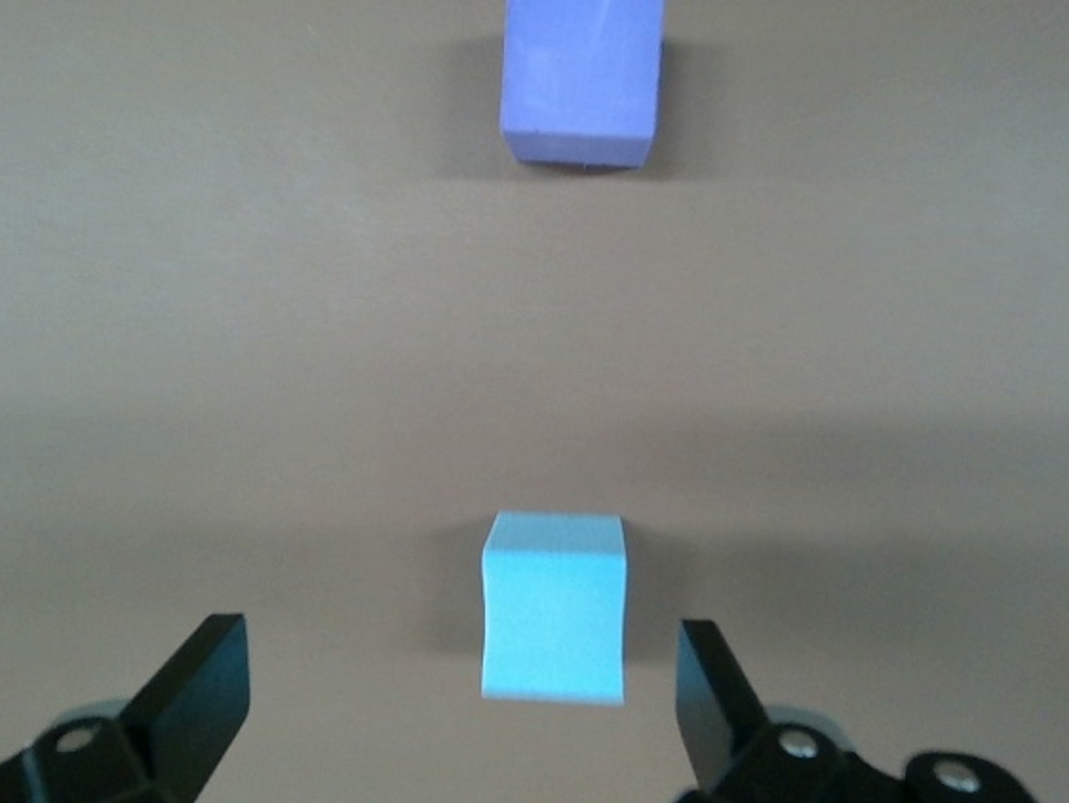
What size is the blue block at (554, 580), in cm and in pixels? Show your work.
Real span ≈ 8.1 cm
Edges: (551, 699), (556, 515)
Apparent span = sqrt((556 - 551)^2 + (699 - 515)^2) = 184 px
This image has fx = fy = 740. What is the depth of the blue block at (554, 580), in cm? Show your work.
Distance from the camera = focal length * real span / apparent span = 740 * 8.1 / 184 = 32.6 cm
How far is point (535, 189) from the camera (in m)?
0.346
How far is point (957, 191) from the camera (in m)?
0.331
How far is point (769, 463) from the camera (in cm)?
34.8
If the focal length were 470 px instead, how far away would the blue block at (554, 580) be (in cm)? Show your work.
Distance from the camera = focal length * real span / apparent span = 470 * 8.1 / 184 = 20.7 cm
